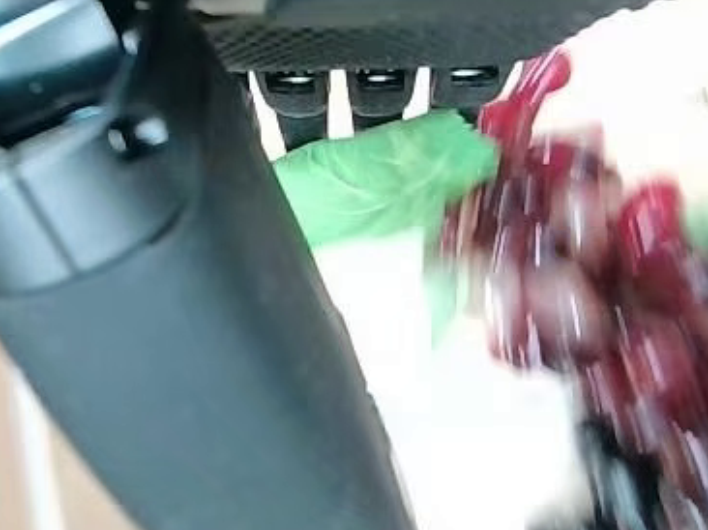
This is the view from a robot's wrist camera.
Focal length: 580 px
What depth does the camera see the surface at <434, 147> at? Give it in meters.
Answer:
0.149 m
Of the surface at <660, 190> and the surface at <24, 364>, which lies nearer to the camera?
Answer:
the surface at <24, 364>
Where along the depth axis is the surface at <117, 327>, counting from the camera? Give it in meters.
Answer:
0.059 m
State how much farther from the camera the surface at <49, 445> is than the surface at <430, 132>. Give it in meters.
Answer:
0.066 m
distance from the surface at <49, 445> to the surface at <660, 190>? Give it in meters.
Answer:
0.240 m
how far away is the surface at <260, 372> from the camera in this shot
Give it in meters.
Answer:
0.068 m
